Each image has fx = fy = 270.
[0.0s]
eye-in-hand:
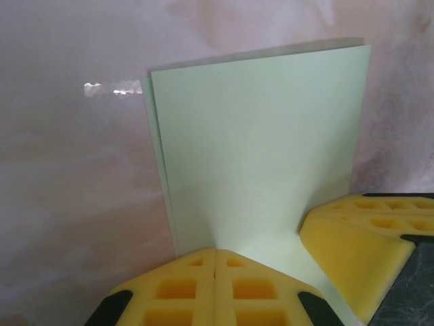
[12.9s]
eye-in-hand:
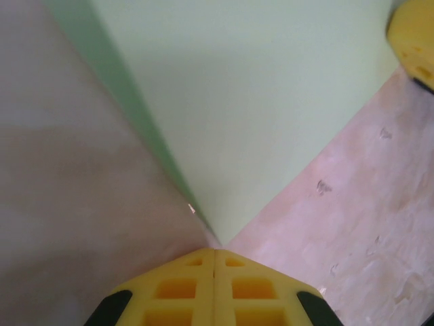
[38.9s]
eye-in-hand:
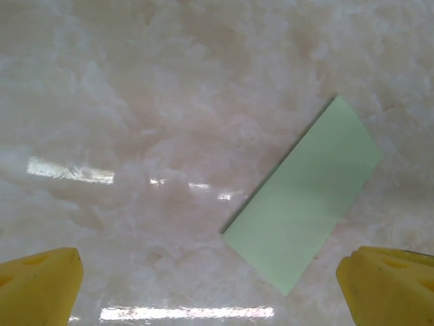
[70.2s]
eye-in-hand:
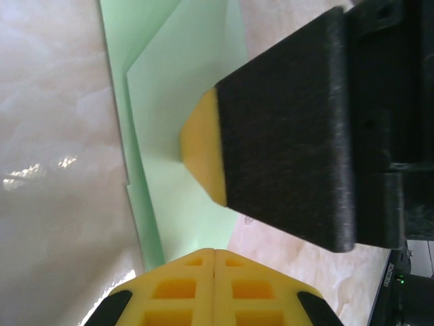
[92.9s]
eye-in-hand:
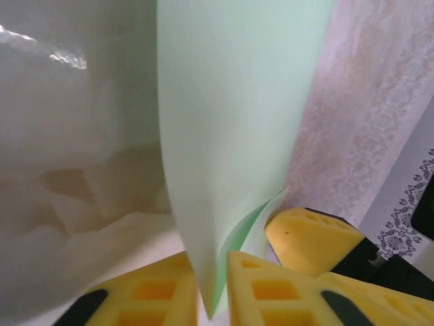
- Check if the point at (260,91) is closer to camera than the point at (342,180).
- yes
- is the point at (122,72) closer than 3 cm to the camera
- no
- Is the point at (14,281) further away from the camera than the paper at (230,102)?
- no
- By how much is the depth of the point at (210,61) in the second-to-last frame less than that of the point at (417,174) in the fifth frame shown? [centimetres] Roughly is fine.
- 41 cm
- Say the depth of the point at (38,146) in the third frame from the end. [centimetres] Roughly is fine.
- 21 cm
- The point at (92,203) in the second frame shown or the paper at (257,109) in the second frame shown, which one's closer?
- the point at (92,203) in the second frame shown
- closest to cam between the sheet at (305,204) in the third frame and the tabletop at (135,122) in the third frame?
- the tabletop
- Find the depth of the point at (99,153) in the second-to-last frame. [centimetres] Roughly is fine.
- 10 cm
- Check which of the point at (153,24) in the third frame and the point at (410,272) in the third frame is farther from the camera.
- the point at (153,24) in the third frame
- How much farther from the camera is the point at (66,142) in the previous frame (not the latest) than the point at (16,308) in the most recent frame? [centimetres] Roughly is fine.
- 2 cm
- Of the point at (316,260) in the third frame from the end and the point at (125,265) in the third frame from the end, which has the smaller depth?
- the point at (125,265) in the third frame from the end
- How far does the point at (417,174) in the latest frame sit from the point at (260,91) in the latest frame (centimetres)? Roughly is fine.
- 61 cm
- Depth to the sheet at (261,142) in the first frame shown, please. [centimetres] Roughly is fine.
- 9 cm
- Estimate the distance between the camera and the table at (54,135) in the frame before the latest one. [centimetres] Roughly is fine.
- 9 cm
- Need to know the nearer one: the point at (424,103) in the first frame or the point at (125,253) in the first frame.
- the point at (125,253) in the first frame
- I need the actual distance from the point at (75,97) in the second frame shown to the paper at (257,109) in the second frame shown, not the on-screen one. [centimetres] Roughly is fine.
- 6 cm
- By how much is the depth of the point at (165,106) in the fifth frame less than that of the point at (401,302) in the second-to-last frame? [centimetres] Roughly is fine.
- 24 cm
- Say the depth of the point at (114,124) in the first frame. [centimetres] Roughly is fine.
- 6 cm
